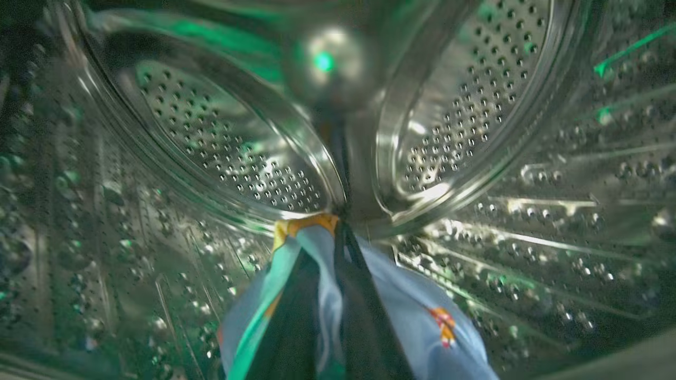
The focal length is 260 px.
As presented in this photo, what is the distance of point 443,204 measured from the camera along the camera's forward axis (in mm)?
363

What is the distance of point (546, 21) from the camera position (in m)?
0.24

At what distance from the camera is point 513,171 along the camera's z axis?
0.993ft

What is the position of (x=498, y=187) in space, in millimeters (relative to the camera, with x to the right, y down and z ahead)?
(197, 5, 314)

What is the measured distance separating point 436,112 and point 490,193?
122mm

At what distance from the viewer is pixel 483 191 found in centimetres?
32.9

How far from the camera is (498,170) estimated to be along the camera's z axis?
31.5cm

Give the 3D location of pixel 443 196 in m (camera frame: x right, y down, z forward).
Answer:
(0.148, 0.017, 0.362)

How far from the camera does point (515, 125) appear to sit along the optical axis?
29.6cm

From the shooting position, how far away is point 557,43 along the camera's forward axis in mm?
242

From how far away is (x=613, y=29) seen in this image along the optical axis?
206 millimetres
